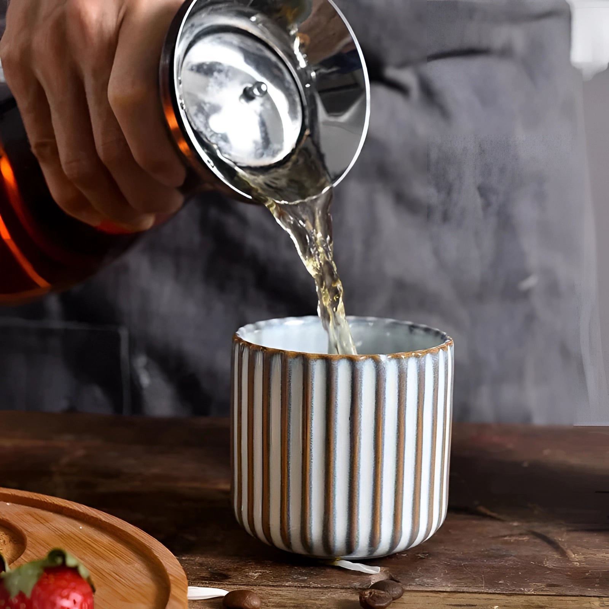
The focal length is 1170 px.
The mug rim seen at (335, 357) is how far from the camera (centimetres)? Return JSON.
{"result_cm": 41.1}
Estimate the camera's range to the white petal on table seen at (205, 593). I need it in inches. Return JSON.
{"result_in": 15.9}
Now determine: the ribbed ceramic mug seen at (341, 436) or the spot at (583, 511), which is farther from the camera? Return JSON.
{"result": "spot at (583, 511)"}
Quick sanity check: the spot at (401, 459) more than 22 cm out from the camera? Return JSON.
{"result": true}
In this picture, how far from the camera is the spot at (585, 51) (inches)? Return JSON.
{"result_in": 22.4}
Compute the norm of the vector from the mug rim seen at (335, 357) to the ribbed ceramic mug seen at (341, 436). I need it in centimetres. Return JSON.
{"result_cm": 2.8}
